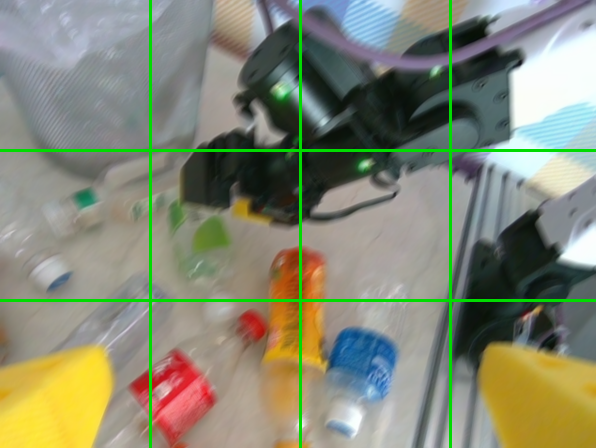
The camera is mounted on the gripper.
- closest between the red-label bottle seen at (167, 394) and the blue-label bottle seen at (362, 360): the red-label bottle
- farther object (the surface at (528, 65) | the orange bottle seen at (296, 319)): the orange bottle seen at (296, 319)
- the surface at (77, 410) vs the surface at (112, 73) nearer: the surface at (77, 410)
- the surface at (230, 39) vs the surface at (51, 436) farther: the surface at (230, 39)
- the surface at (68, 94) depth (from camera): 35.0 cm
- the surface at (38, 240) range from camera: 36.0 cm
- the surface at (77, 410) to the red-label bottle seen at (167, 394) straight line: 23.5 cm
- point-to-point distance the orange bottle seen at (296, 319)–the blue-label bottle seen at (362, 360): 7.3 cm
